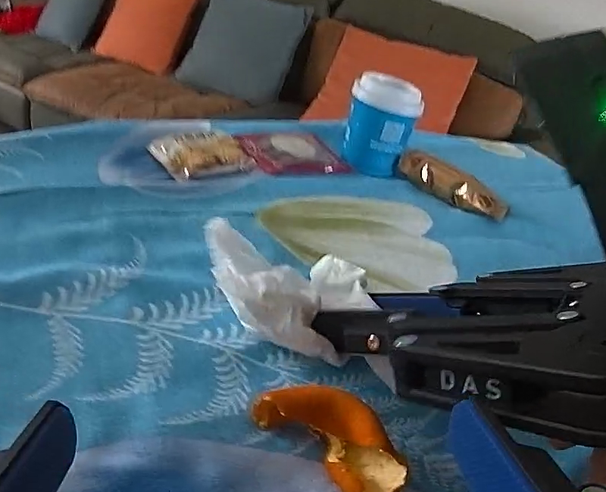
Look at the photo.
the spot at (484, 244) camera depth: 13.2in.
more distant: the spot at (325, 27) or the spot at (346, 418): The spot at (325, 27).
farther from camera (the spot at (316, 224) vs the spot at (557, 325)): The spot at (316, 224).
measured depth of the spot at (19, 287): 7.3in.
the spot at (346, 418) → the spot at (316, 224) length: 6.2in.
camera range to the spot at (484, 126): 49.9in.
